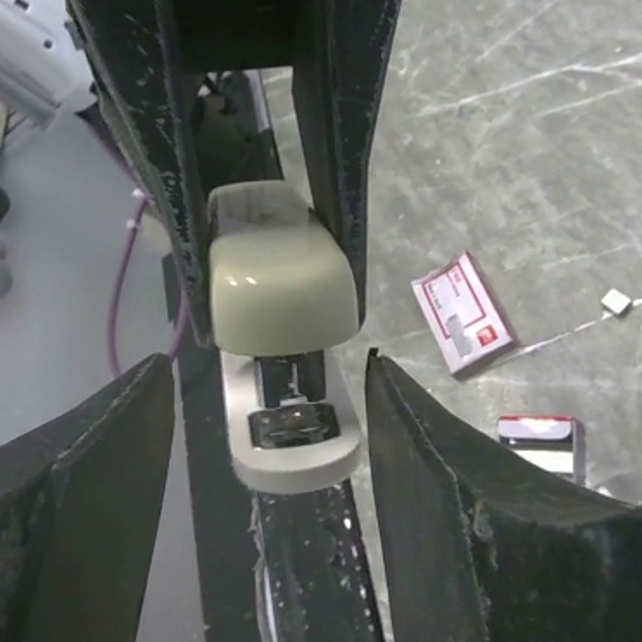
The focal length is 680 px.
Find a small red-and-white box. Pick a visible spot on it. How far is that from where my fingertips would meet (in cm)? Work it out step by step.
Where the fingertips would meet: at (268, 372), depth ≈ 14.9 cm
Small red-and-white box: at (470, 327), depth ≈ 38.6 cm
Forward = object depth - fingertip depth = 38.6 - 14.9 = 23.7 cm
Right of the fingertips ≈ 10.6 cm
Down from the fingertips ≈ 0.4 cm
Distance = √(forward² + right² + down²) = √(23.7² + 10.6² + 0.4²) = 26.0 cm
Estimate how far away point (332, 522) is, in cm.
40.1
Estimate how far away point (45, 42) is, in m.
0.43
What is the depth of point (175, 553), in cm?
45.9
